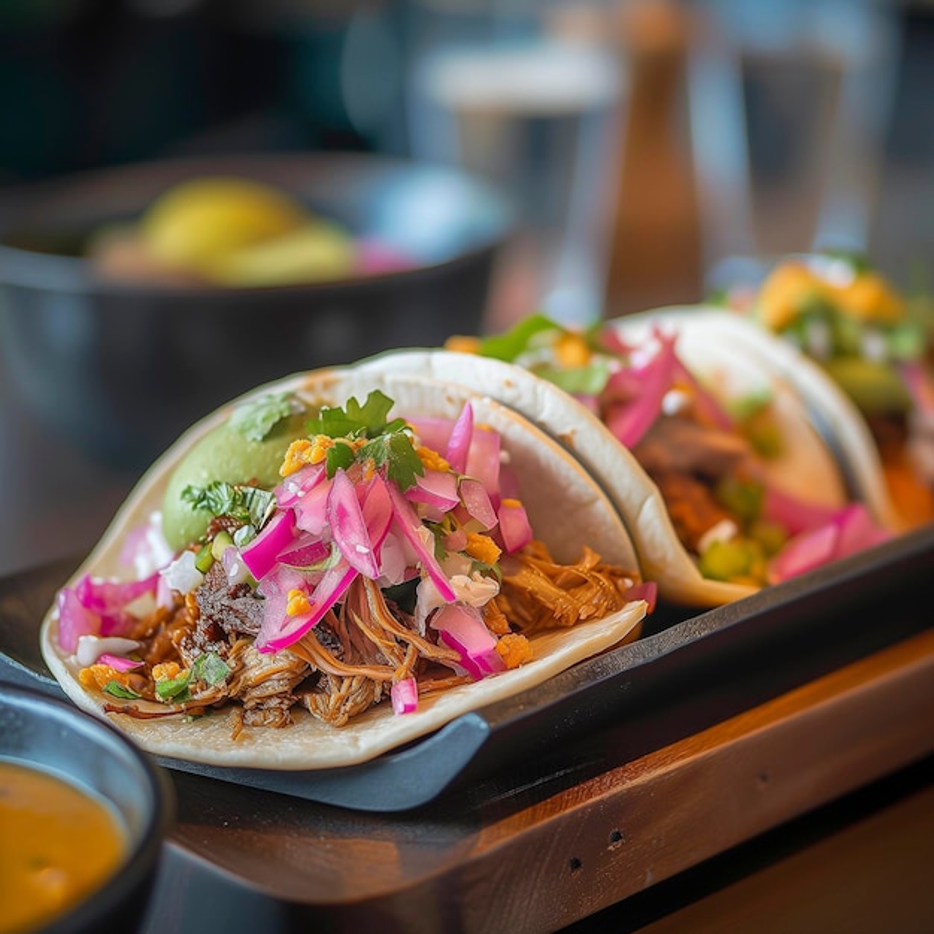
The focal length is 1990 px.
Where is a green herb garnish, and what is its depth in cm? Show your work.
Location: (376, 436)
Opposite edges: (320, 412), (424, 467)
Size in the image = √((424 - 320)² + (467 - 412)²) = 118 px
True size ≈ 2.6 cm
Distance = focal length × true size / size in the image = 1990 × 2.6 / 118 = 43.8 cm
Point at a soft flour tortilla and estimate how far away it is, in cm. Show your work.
Location: (378, 727)
Opposite edges: (78, 704), (606, 499)
Size in the image = √((606 - 78)² + (704 - 499)²) = 566 px
True size ≈ 12.8 cm
Distance = focal length × true size / size in the image = 1990 × 12.8 / 566 = 45.0 cm
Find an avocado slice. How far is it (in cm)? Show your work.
Location: (227, 469)
Opposite edges: (163, 519), (305, 412)
Size in the image = √((305 - 163)² + (519 - 412)²) = 178 px
True size ≈ 4.1 cm
Distance = focal length × true size / size in the image = 1990 × 4.1 / 178 = 45.8 cm
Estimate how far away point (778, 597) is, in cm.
46.3
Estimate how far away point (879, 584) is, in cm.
48.7
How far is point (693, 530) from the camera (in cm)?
51.8
